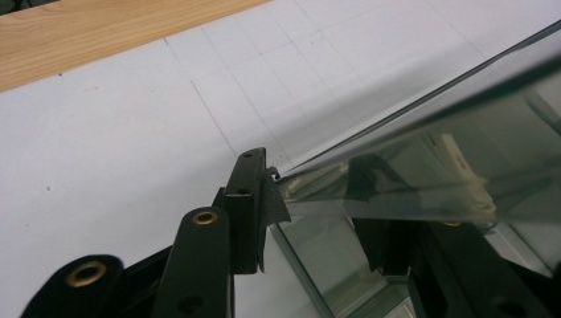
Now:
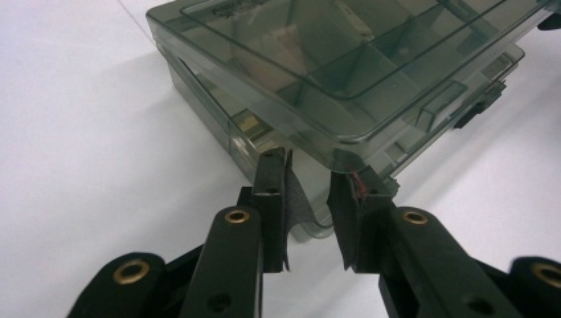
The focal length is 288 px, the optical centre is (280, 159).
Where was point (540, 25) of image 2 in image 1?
out of view
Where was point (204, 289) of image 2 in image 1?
on the gripper
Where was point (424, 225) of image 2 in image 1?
on the gripper
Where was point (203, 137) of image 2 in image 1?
[300, 300]
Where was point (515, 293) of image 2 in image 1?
on the gripper
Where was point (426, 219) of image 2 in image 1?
on the gripper
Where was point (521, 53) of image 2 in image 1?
out of view
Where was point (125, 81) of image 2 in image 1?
hidden
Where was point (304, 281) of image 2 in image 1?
out of view
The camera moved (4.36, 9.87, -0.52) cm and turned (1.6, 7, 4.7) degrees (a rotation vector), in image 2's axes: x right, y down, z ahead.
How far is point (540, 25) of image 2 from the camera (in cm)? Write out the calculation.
Same point in image 1: out of view, so can't triangulate
Depth by eye ≈ 18.7 cm
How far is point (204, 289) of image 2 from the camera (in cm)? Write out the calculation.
Same point in image 1: it moves with the camera, so can't triangulate
Depth by eye ≈ 5.2 cm
